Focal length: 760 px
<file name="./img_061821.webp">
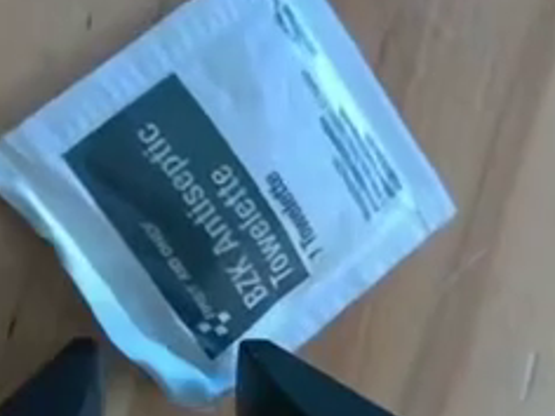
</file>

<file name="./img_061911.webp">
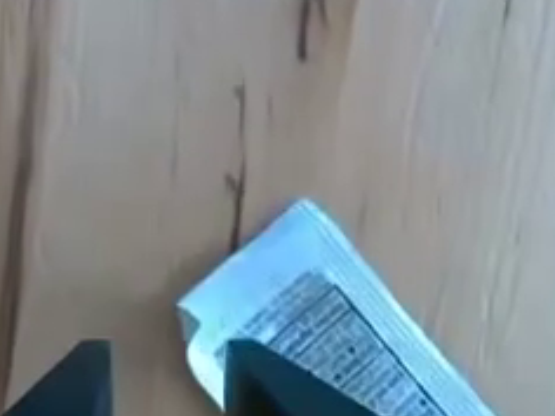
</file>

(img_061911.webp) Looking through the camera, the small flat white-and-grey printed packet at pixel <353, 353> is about 118 mm away.
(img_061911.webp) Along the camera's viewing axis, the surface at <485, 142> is 128 mm out.
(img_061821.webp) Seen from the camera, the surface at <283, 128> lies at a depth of 109 mm.
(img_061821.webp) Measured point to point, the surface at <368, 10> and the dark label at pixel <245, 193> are 34 mm apart.
